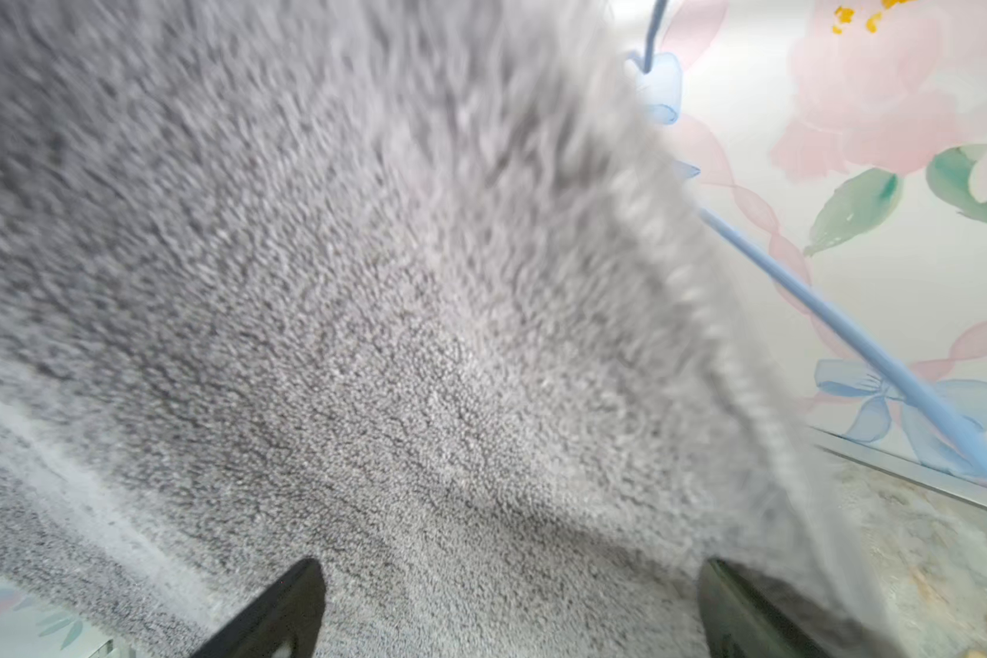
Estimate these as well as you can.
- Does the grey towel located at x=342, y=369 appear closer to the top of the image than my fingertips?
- Yes.
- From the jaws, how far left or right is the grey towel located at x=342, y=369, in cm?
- Estimate: 4.3 cm left.
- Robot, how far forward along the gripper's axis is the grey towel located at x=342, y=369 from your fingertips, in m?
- Still 0.021 m.
